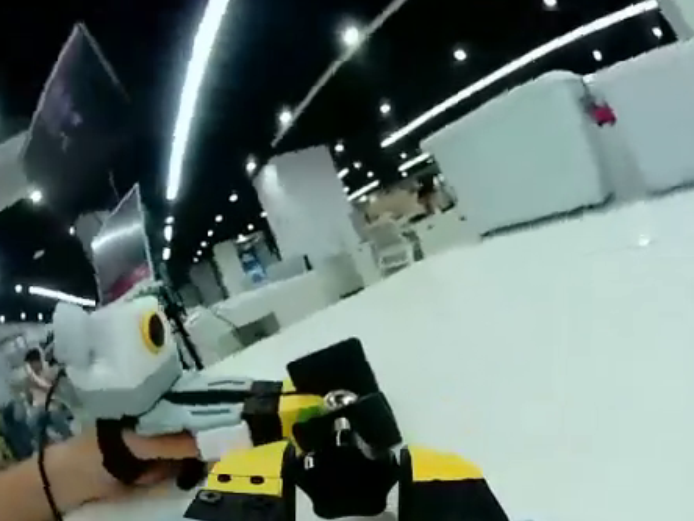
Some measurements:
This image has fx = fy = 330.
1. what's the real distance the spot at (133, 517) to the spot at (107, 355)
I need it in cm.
11.1
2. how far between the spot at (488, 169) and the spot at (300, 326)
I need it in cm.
54.4
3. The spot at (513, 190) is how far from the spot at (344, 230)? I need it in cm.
412.2
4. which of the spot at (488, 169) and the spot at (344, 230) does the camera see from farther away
spot at (344, 230)
